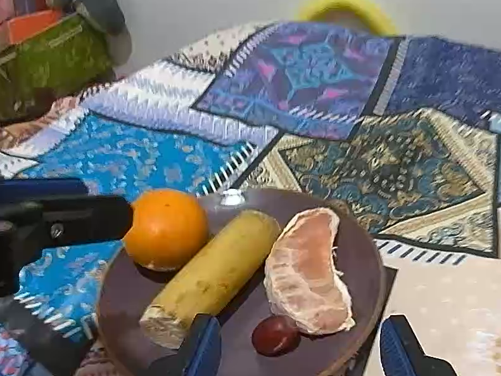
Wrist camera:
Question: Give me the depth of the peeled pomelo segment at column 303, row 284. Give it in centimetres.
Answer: 23.3 centimetres

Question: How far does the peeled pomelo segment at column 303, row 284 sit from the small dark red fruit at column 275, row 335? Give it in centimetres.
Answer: 3.7 centimetres

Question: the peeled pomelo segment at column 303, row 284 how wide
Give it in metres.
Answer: 0.045 metres

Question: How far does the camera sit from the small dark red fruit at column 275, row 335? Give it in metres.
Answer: 0.213 metres

